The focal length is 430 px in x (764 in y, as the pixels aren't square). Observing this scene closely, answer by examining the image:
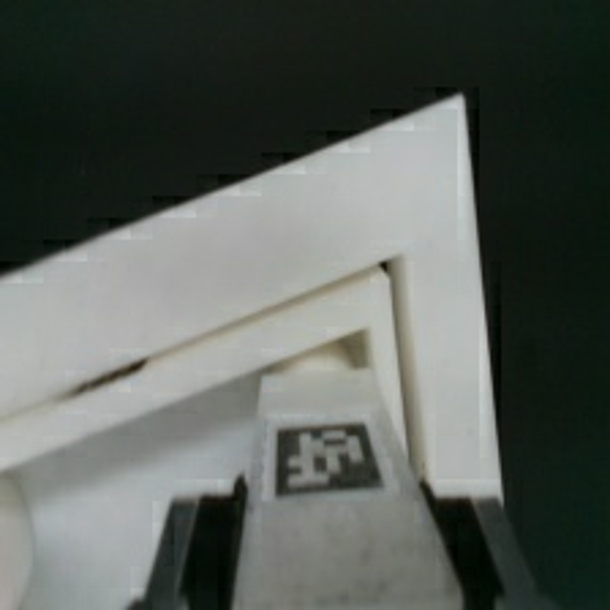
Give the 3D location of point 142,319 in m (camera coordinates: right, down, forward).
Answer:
(-0.045, 0.003, 0.117)

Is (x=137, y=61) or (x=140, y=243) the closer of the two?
(x=140, y=243)

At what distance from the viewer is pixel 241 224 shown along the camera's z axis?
11.5 cm

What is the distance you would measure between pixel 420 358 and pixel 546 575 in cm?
8.0

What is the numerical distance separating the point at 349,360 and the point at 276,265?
27 millimetres

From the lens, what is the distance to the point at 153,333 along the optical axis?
0.117 metres

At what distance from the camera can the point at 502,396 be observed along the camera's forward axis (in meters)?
0.149

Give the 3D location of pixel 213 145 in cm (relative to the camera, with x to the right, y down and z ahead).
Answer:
(-3.1, -2.8, 13.9)

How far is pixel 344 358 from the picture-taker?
124mm

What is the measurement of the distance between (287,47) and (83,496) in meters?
0.109

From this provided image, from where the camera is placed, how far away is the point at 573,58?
0.140 metres

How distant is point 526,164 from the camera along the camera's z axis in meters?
0.142

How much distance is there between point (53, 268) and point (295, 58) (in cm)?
7.8

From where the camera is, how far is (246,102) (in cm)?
13.8

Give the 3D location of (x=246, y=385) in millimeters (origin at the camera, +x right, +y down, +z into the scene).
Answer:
(-21, 16, 144)

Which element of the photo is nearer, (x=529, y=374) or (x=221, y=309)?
(x=221, y=309)

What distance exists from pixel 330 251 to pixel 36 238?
0.319ft

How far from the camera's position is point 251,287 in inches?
4.59

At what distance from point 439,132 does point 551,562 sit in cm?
10.2

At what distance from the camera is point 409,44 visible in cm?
13.8
